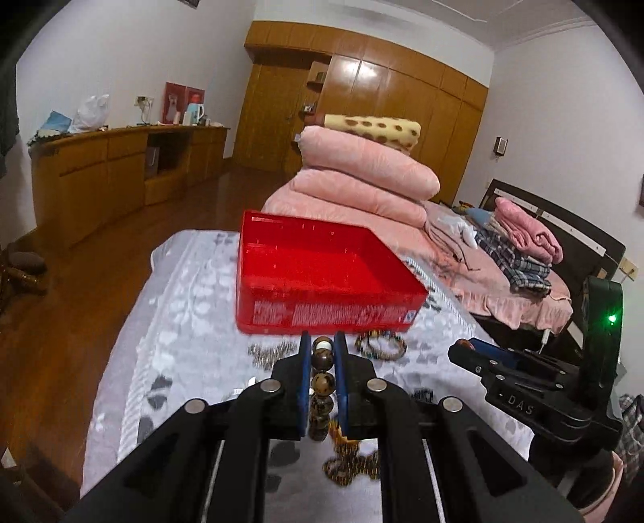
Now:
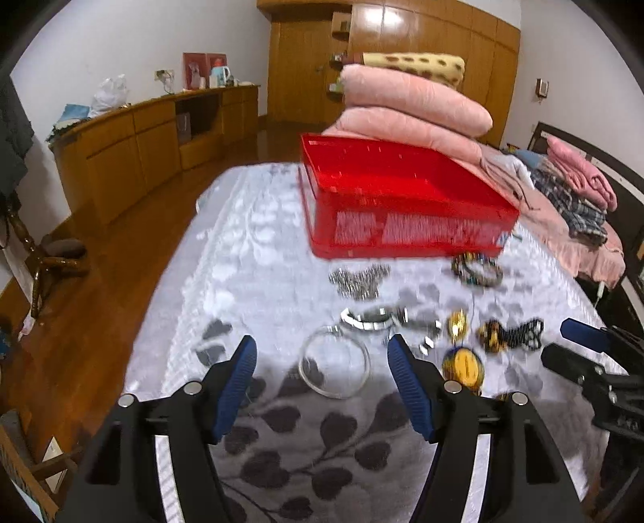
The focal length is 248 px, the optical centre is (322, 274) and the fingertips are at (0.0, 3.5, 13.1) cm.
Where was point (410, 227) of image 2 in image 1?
[316, 313]
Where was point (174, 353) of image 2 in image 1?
[131, 396]
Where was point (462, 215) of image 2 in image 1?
[365, 302]
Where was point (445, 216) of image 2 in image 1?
[348, 304]
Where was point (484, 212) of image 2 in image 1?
[387, 298]
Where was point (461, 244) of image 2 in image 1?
[366, 324]
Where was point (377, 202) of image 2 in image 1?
[286, 296]
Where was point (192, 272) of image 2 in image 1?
[145, 334]
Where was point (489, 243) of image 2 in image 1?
[395, 321]
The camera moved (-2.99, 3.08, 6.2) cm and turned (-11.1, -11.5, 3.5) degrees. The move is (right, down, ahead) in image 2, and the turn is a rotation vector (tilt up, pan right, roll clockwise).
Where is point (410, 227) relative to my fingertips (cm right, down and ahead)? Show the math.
Same point in image 1: (316, 313)
Lens distortion: too large to triangulate
Depth ≈ 21.0 cm
Right of the camera ≈ 7.9 cm
Down from the camera ≈ -4.2 cm
From the fingertips = (right, down, depth) - fingertips = (7.9, -4.2, 21.0) - (0.0, 3.5, 13.1) = (7.9, -7.7, 7.9) cm
Between the fingers? no
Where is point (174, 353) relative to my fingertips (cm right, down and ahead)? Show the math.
Same point in image 1: (131, 396)
Lens distortion: too large to triangulate
Depth ≈ 13.9 cm
Right of the camera ≈ -9.9 cm
Down from the camera ≈ 5.4 cm
From the fingertips = (right, down, depth) - fingertips = (-9.9, 5.4, 13.9) - (0.0, 3.5, 13.1) = (-9.9, 1.9, 0.8) cm
Between the fingers? no
